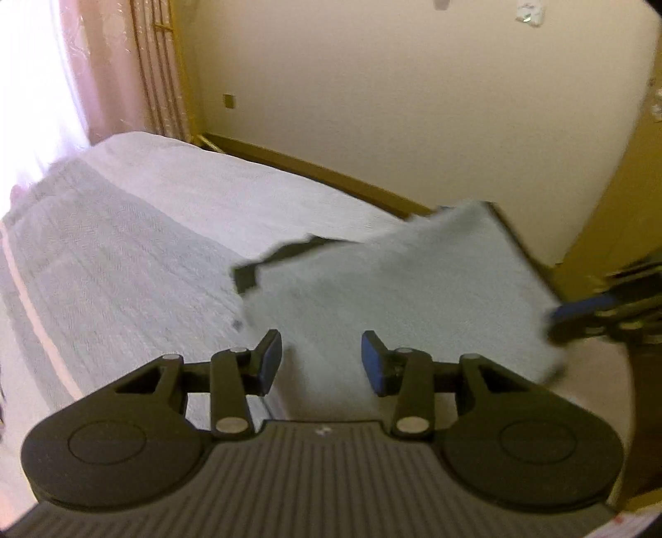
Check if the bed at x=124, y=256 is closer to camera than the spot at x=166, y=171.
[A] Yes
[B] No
[A] Yes

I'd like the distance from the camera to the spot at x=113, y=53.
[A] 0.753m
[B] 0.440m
[A] 0.753m

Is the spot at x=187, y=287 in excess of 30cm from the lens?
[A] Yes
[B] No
[A] Yes

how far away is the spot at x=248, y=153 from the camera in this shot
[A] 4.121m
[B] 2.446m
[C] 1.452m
[C] 1.452m

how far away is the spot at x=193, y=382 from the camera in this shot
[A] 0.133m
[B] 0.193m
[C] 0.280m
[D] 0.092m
[D] 0.092m

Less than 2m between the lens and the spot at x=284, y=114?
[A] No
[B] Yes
[B] Yes

